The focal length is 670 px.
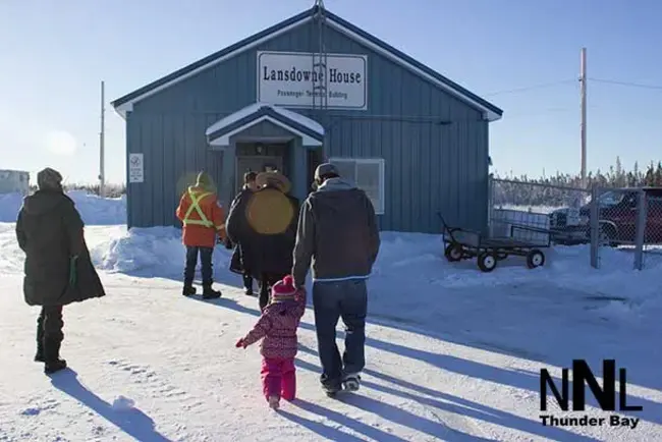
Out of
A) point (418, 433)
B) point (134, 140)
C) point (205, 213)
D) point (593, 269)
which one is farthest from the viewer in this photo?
point (134, 140)

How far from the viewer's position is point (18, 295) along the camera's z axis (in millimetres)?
10141

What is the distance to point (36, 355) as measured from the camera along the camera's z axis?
6.39 meters

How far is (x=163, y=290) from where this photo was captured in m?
10.7

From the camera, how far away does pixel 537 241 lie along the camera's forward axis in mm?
14898

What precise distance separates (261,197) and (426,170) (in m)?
11.1

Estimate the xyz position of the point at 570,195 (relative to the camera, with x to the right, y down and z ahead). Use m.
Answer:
(6.80, -0.74, 18.88)

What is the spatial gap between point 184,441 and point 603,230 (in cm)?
1673

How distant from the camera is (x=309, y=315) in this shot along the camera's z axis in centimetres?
868

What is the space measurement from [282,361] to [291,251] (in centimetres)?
200

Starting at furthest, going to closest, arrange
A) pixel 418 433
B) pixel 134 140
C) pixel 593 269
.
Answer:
pixel 134 140
pixel 593 269
pixel 418 433

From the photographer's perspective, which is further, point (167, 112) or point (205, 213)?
point (167, 112)

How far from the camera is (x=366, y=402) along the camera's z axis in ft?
17.1

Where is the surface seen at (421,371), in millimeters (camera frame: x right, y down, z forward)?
(832, 1387, 6145)

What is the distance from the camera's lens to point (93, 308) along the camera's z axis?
915cm

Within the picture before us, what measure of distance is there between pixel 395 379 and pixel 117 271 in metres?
8.49

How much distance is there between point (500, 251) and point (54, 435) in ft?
34.3

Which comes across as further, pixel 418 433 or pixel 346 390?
pixel 346 390

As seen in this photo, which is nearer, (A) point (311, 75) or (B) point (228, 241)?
(B) point (228, 241)

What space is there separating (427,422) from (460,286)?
653cm

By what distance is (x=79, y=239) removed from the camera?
6059 mm

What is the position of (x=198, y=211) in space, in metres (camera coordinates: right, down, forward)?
(-1.94, -0.14, 9.70)

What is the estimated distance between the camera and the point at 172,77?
52.3 feet
